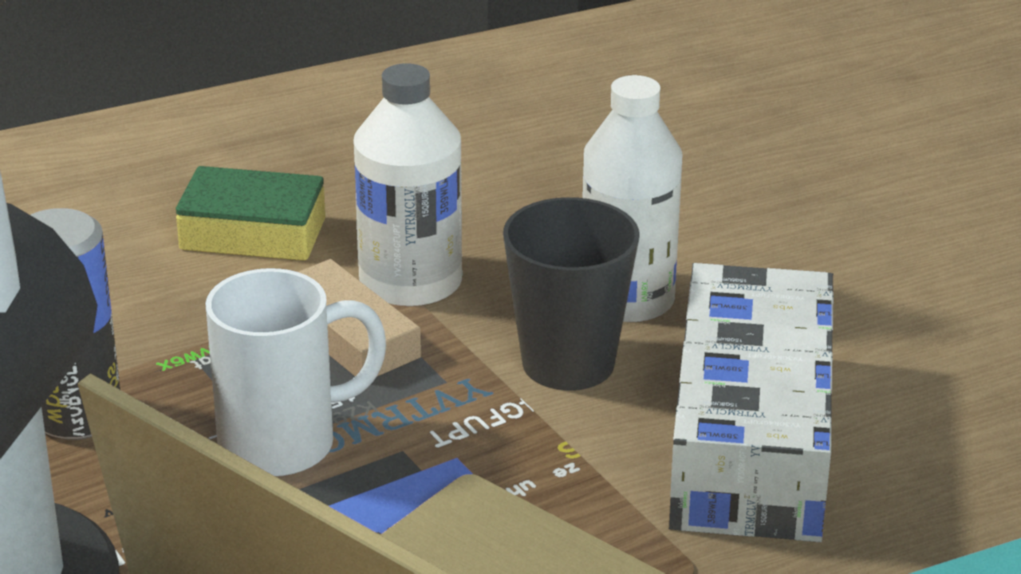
how far is it the surface at (744, 489) to the bottle near (640, 188)
Options: 0.07 m | 0.42 m | 0.23 m | 0.13 m
Answer:
0.23 m
Quick sanity check: the sponge near (250, 213) more than 0.8 m out from the camera?
Options: Yes | No
Answer:
Yes
Is the cup near (569, 300) or is the surface at (18, 418) the farther one from the camera?
Options: the surface at (18, 418) | the cup near (569, 300)
Answer:
the cup near (569, 300)
How far away does the surface at (865, 1) sit from the point where this was shot?
Options: 2.75 m | 1.85 m
Answer:
1.85 m
What's the camera's distance to the bottle near (640, 188)?
Options: 1.41 m | 1.00 m
Answer:
1.41 m
